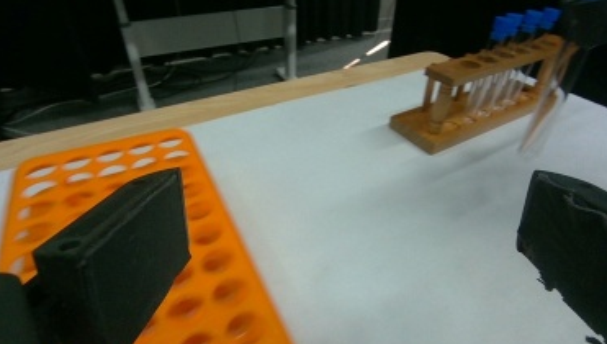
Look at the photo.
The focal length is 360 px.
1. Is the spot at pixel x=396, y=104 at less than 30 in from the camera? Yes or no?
Yes
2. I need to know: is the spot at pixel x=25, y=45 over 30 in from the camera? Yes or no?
Yes
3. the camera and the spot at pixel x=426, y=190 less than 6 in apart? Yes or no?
No
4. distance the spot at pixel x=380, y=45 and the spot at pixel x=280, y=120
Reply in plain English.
Estimated: 93.6 in.
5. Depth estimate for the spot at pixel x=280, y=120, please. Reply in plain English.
16.6 in from the camera.
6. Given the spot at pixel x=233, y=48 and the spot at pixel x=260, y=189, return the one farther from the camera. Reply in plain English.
That would be the spot at pixel x=233, y=48.
